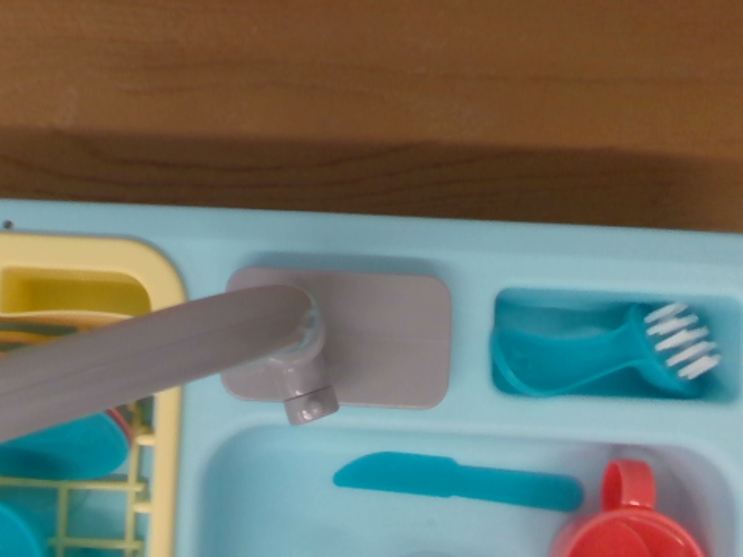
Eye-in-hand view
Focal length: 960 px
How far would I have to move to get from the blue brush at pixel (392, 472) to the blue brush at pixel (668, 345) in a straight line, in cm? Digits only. 12.5
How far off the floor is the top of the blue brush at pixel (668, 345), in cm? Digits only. 10.7
